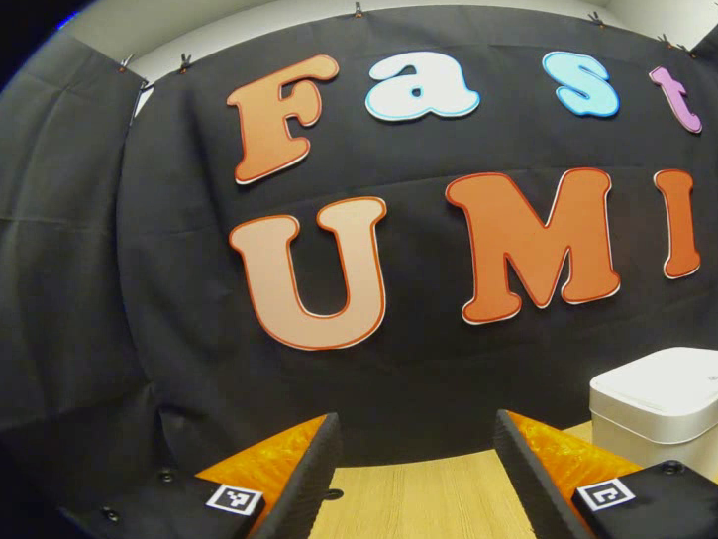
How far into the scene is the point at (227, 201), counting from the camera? Around 61 centimetres
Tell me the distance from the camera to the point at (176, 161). Around 63 centimetres
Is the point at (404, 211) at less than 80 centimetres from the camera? Yes
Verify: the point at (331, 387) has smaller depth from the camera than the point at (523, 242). No
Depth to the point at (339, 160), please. Around 57 centimetres
